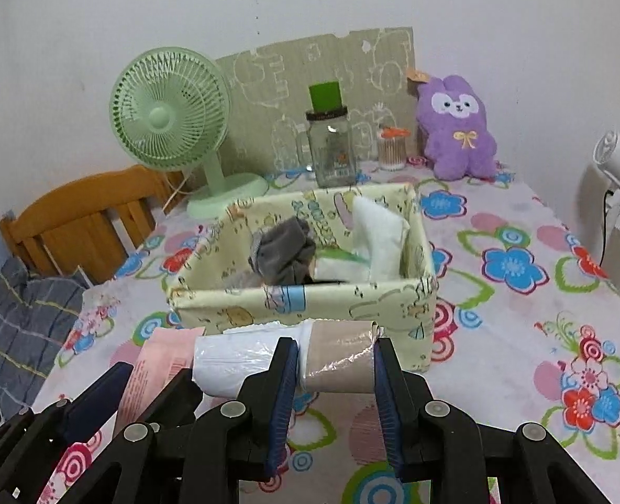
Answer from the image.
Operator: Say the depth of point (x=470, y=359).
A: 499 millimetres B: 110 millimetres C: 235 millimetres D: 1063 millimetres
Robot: C
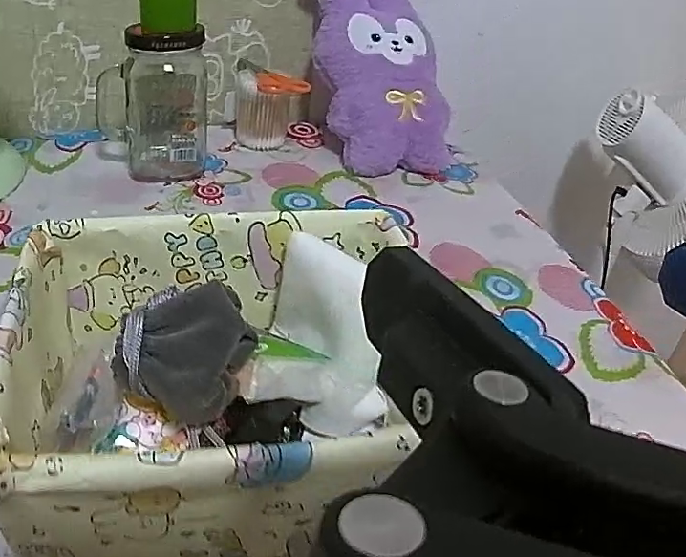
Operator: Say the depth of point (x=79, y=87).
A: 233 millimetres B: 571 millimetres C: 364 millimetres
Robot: B
